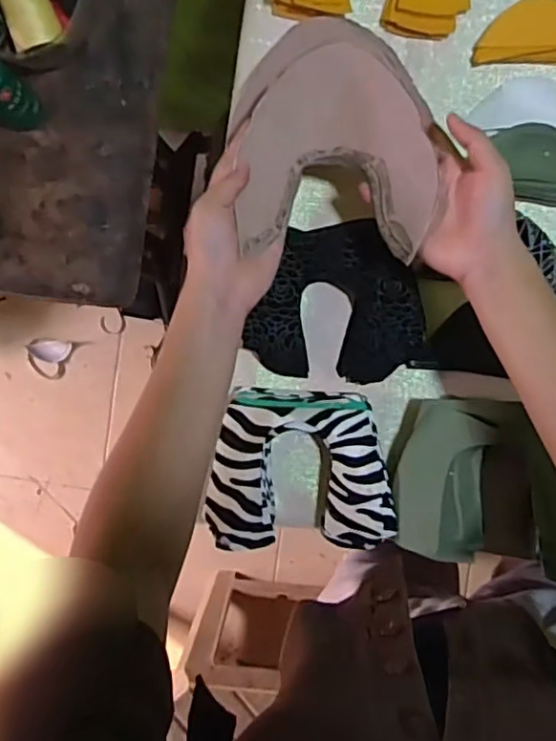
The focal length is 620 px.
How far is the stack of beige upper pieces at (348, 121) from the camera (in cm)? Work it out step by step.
Opposite edges: (298, 23), (408, 263)
Physical size ≈ 20.4 cm
Apparent size = sqrt((408 - 298)^2 + (263 - 23)^2) = 264 px
Distance = focal length * physical size / apparent size = 620 * 20.4 / 264 = 47.9 cm
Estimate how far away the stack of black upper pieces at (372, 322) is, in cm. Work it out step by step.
Opposite edges: (242, 332), (424, 331)
Physical size ≈ 16.5 cm
Apparent size = sqrt((424 - 242)^2 + (332 - 331)^2) = 182 px
Distance = focal length * physical size / apparent size = 620 * 16.5 / 182 = 56.2 cm
